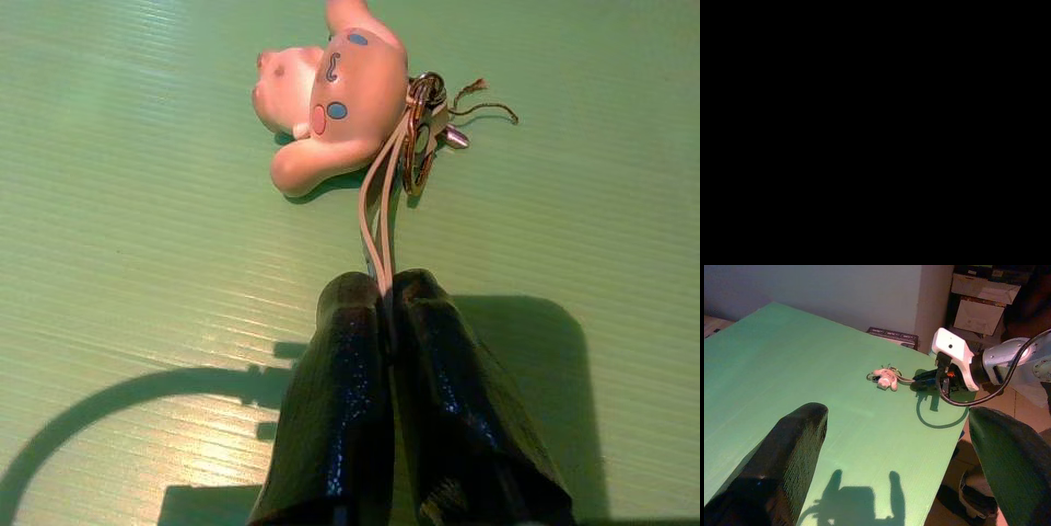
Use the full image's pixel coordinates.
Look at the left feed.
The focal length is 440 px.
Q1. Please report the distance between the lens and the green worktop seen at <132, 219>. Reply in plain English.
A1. Around 12.7 centimetres.

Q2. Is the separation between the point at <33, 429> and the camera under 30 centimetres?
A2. yes

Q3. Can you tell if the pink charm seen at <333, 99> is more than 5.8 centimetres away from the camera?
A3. yes

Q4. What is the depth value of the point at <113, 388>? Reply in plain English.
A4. The point at <113, 388> sits about 11.0 centimetres away.

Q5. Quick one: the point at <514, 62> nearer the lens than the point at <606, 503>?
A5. no

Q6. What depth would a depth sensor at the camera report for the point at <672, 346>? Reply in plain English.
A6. Its depth is about 11.4 centimetres.

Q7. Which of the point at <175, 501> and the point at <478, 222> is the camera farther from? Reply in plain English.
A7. I'd go with the point at <478, 222>.

